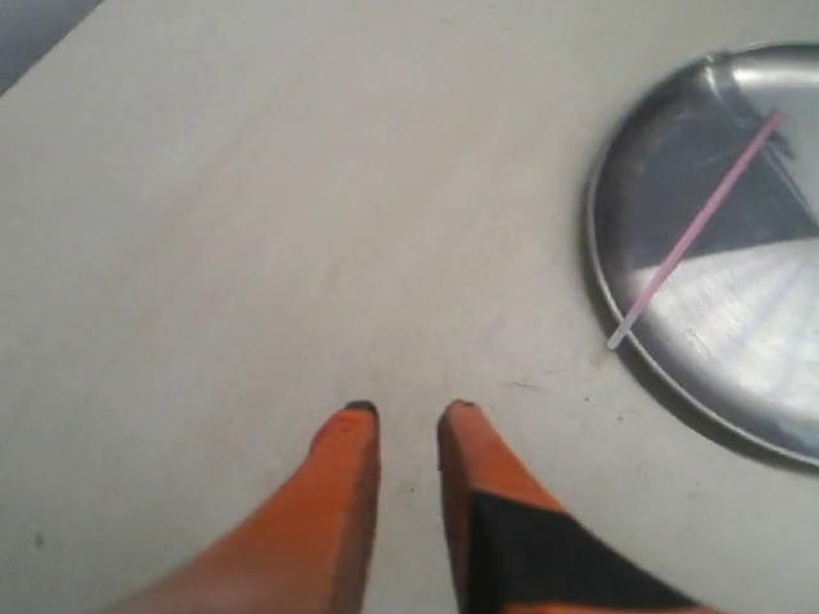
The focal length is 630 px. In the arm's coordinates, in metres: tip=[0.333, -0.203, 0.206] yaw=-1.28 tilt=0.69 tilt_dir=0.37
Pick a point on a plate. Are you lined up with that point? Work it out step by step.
Plate: at (726, 331)
Spot straight below the gripper: (437, 477)
Error right in the picture ≈ 0.154 m
Error up in the picture ≈ 0.076 m
Picture right, in the arm's axes = (cos(yaw), sin(yaw)) = (cos(-1.28), sin(-1.28)) = (0.287, -0.958)
Picture up, in the arm's axes = (-sin(yaw), cos(yaw)) = (0.958, 0.287)
Move = error right × picture right + error up × picture up = 0.154 × (0.287, -0.958) + 0.076 × (0.958, 0.287) = (0.117, -0.126) m
Goal = tip + move = (0.333, -0.203) + (0.117, -0.126) = (0.450, -0.329) m
Distance to move = √(0.117² + (-0.126)²) = 0.172 m
Lined up (within 0.02 m)? 0.172 ≥ 0.02, so no
